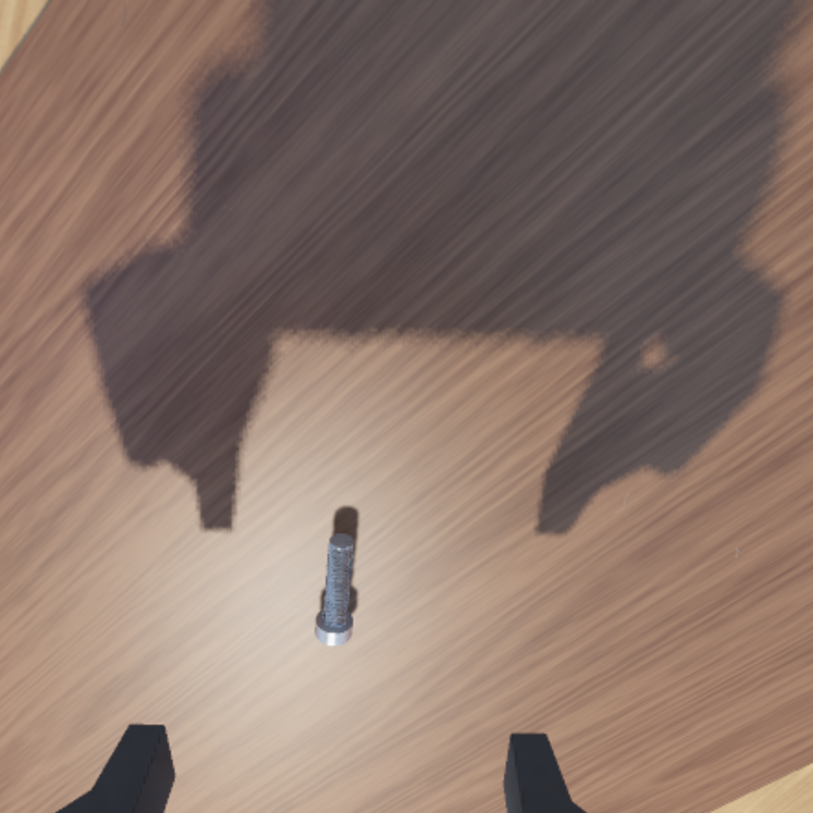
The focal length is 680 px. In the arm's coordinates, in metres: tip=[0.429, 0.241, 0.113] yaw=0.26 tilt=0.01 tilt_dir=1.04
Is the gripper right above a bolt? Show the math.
Bolt: at (335, 613)
Spot straight below the gripper: (348, 636)
Offset right in the image ≈ -0.003 m
Offset up in the image ≈ 0.007 m
Image right, in the arm's axes = (cos(yaw), sin(yaw)) = (cos(0.26), sin(0.26)) = (0.966, 0.257)
Image up, in the arm's axes = (-sin(yaw), cos(yaw)) = (-0.257, 0.966)
Move = offset right × image right + offset up × image up = -0.003 × (0.966, 0.257) + 0.007 × (-0.257, 0.966) = (-0.005, 0.006) m
Goal = tip + move = (0.429, 0.241) + (-0.005, 0.006) = (0.424, 0.247) m
Length of the move = √((-0.005)² + 0.006²) = 0.008 m
Lined up (within 0.02 m)? 0.008 < 0.02, so yes
